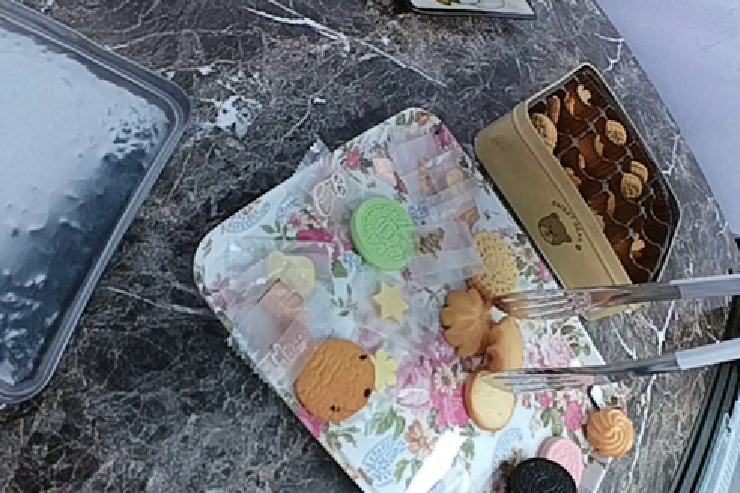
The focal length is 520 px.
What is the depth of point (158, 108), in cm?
25.6
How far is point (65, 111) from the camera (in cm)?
22.9
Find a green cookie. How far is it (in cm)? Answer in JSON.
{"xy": [382, 226], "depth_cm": 29.7}
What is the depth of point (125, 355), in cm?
22.1
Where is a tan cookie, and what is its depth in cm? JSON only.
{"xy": [336, 382], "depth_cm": 25.6}
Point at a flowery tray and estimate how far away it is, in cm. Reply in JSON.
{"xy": [412, 451], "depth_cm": 27.7}
